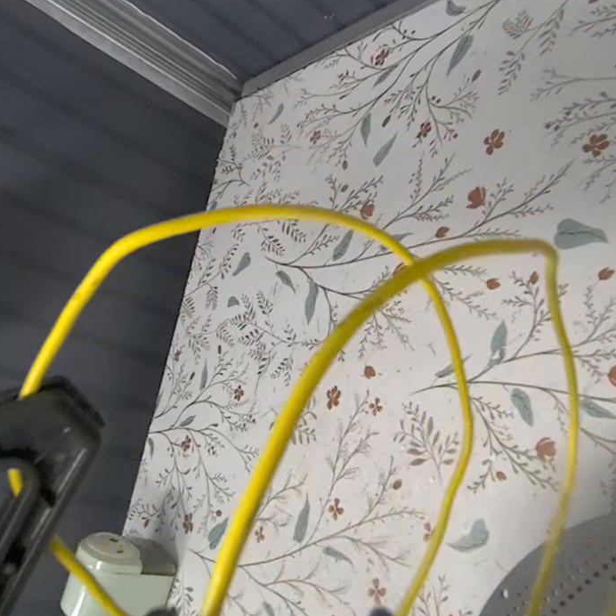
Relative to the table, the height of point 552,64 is 0.0 inches.
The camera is 13.0 inches above the table.
